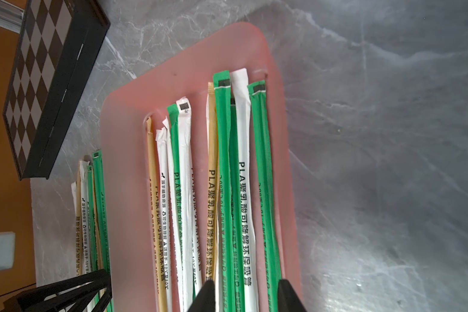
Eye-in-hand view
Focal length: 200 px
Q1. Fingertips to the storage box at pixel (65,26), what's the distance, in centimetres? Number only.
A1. 35.4

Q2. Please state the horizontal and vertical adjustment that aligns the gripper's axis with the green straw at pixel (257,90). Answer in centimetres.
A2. 0.7 to the right / 7.4 up

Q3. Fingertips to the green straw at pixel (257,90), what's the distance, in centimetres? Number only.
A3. 12.7

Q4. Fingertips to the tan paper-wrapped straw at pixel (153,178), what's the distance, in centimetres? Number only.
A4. 16.5

